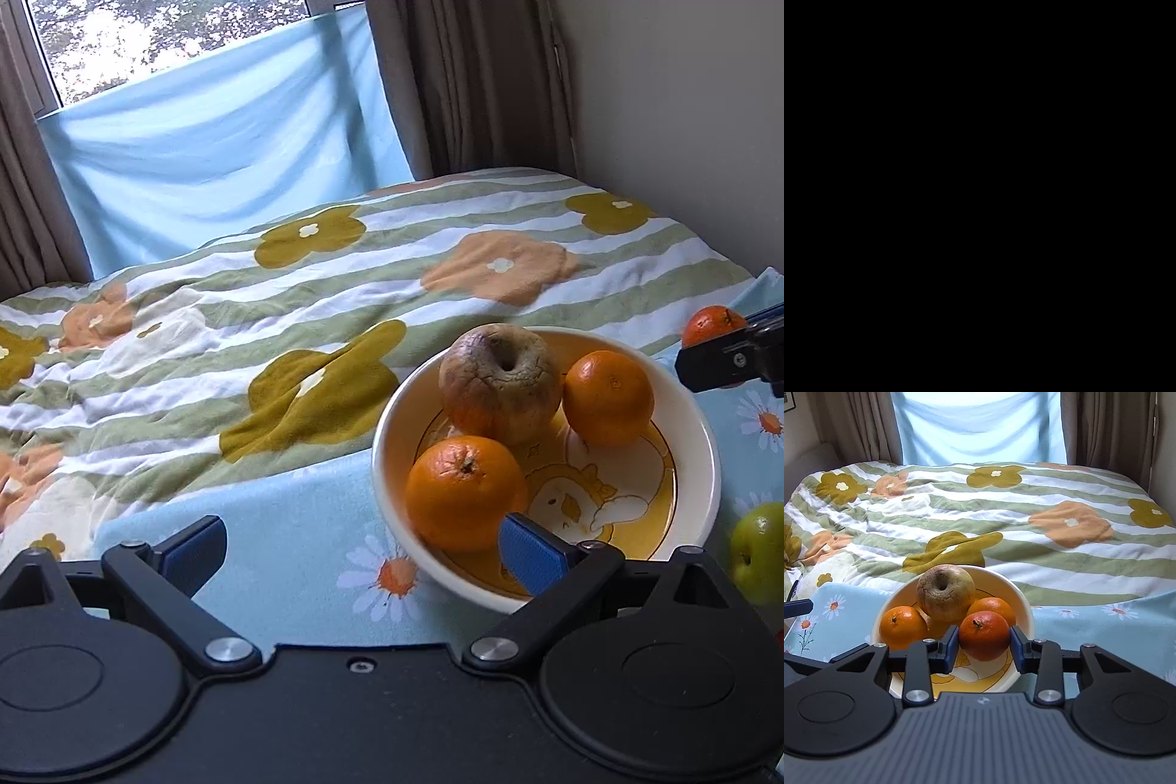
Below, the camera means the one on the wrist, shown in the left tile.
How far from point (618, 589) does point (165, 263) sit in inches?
47.70

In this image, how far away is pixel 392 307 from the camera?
75.0cm

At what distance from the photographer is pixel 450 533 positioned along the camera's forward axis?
0.202 meters

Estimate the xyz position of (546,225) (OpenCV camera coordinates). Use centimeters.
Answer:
(33.7, -36.2, 88.6)

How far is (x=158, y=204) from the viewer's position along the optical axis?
1247 millimetres

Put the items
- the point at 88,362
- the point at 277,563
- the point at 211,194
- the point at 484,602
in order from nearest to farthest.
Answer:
the point at 484,602, the point at 277,563, the point at 88,362, the point at 211,194

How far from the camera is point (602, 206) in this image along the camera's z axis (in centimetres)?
91.0

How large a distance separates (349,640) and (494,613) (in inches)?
2.98

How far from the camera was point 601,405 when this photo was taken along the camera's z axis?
23.1 centimetres

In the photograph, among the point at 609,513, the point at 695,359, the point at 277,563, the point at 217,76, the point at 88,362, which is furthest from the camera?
the point at 217,76

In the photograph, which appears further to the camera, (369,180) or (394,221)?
(369,180)

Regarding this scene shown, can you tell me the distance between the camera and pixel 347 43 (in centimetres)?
109.8

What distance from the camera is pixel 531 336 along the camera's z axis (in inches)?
9.84

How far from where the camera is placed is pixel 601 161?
1.140 metres

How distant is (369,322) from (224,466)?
33.1 centimetres

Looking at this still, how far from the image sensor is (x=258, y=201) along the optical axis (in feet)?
4.408

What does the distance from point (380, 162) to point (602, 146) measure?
0.736 meters

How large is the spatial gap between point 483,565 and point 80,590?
0.591ft

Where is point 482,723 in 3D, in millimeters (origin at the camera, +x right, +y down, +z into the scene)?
(12, 42, 45)

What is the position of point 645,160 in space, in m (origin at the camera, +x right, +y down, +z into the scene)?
(0.695, -0.636, 0.958)

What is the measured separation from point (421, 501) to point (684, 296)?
0.646 m

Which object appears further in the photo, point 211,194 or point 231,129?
point 211,194

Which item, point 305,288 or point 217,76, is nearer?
point 305,288
